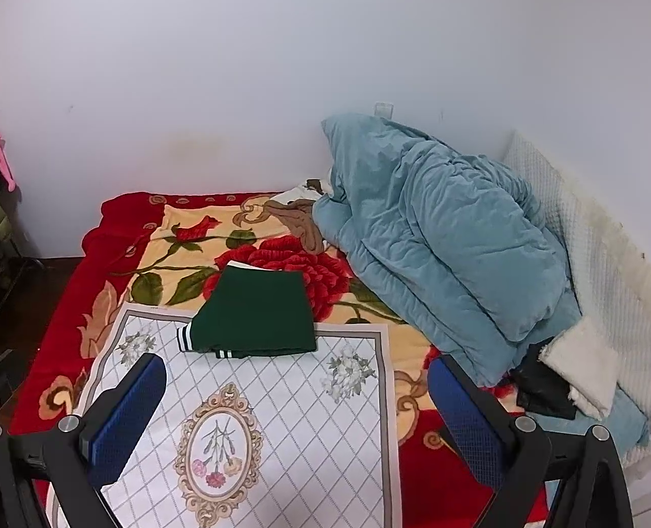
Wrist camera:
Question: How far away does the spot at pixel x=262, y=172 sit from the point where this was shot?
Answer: 141 centimetres

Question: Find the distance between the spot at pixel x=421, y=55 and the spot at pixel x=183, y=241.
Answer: 134 centimetres

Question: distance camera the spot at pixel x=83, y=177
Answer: 112 centimetres

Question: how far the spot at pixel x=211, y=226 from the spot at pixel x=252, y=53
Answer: 79 centimetres

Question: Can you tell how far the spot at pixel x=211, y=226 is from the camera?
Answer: 138 centimetres

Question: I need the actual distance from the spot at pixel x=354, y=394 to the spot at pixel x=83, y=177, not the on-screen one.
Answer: 148 centimetres

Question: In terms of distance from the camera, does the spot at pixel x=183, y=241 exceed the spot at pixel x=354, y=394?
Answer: Yep

